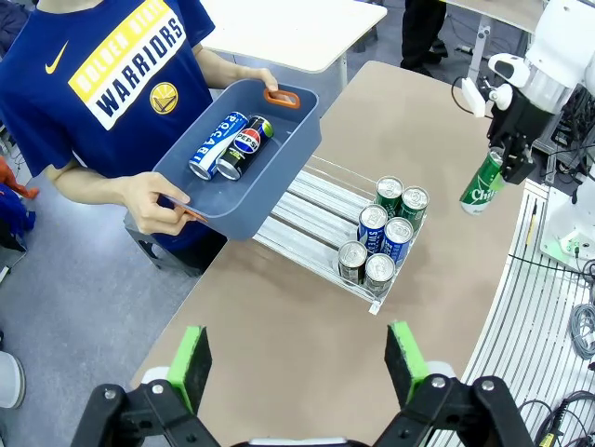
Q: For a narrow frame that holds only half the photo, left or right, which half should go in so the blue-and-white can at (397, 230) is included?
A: right
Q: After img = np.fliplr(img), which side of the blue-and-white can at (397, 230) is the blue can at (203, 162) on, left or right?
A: right
